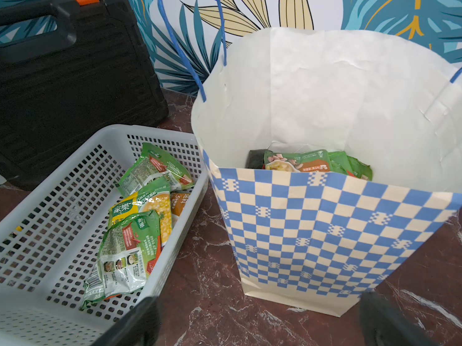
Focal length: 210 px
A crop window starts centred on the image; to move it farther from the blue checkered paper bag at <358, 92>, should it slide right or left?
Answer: Left.
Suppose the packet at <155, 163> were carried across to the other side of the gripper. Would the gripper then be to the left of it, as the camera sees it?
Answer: Yes.
